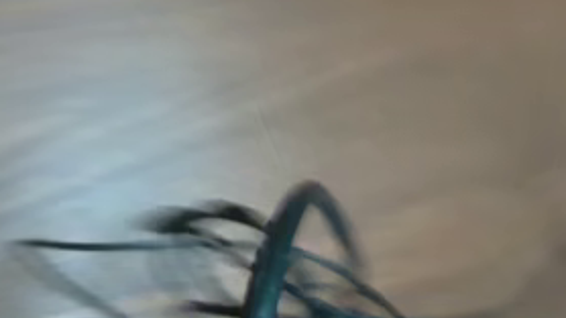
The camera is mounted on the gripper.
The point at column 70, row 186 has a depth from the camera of 41.0 centimeters.
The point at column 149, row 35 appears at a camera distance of 44.8 centimeters.
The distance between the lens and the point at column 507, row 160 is 55.0 centimeters.
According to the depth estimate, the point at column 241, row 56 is 47.2 centimeters from the camera.
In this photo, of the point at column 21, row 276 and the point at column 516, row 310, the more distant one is the point at column 516, row 310.
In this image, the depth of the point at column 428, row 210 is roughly 51.0 centimeters.
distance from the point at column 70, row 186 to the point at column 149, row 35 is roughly 11.6 centimeters
